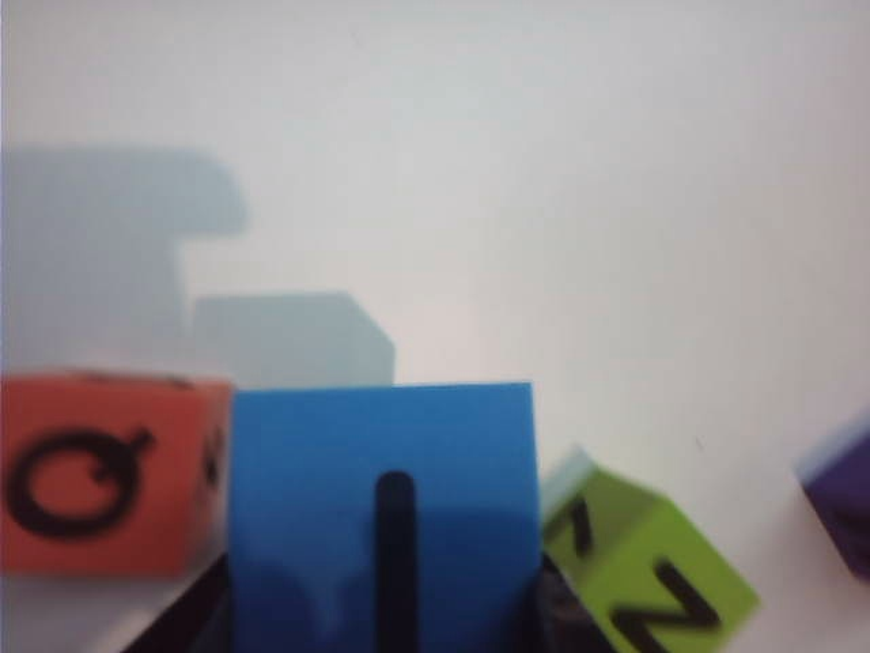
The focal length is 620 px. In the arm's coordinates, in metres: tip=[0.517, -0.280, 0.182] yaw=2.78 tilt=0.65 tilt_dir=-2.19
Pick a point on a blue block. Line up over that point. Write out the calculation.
Blue block: at (321, 572)
Spot straight below the gripper: (385, 571)
Offset right in the image ≈ -0.010 m
Offset up in the image ≈ 0.001 m
Image right, in the arm's axes = (cos(yaw), sin(yaw)) = (cos(2.78), sin(2.78)) = (-0.935, 0.354)
Image up, in the arm's axes = (-sin(yaw), cos(yaw)) = (-0.354, -0.935)
Move = offset right × image right + offset up × image up = -0.010 × (-0.935, 0.354) + 0.001 × (-0.354, -0.935) = (0.009, -0.004) m
Goal = tip + move = (0.517, -0.280) + (0.009, -0.004) = (0.526, -0.284) m
Length of the move = √(0.009² + (-0.004)²) = 0.010 m
Lined up before the move (within 0.02 m)? 0.010 < 0.02, so yes
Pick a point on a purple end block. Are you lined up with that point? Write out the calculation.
Purple end block: at (838, 483)
Spot straight below the gripper: (385, 571)
Offset right in the image ≈ 0.193 m
Offset up in the image ≈ -0.003 m
Image right, in the arm's axes = (cos(yaw), sin(yaw)) = (cos(2.78), sin(2.78)) = (-0.935, 0.354)
Image up, in the arm's axes = (-sin(yaw), cos(yaw)) = (-0.354, -0.935)
Move = offset right × image right + offset up × image up = 0.193 × (-0.935, 0.354) + (-0.003) × (-0.354, -0.935) = (-0.179, 0.071) m
Goal = tip + move = (0.517, -0.280) + (-0.179, 0.071) = (0.338, -0.209) m
Length of the move = √((-0.179)² + 0.071²) = 0.193 m
Lined up (within 0.02 m)? 0.193 ≥ 0.02, so no
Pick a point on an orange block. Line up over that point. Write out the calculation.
Orange block: at (113, 459)
Spot straight below the gripper: (385, 571)
Offset right in the image ≈ -0.063 m
Offset up in the image ≈ 0.010 m
Image right, in the arm's axes = (cos(yaw), sin(yaw)) = (cos(2.78), sin(2.78)) = (-0.935, 0.354)
Image up, in the arm's axes = (-sin(yaw), cos(yaw)) = (-0.354, -0.935)
Move = offset right × image right + offset up × image up = -0.063 × (-0.935, 0.354) + 0.010 × (-0.354, -0.935) = (0.055, -0.032) m
Goal = tip + move = (0.517, -0.280) + (0.055, -0.032) = (0.572, -0.312) m
Length of the move = √(0.055² + (-0.032)²) = 0.064 m
Lined up before the move (within 0.02 m)? 0.064 ≥ 0.02, so no
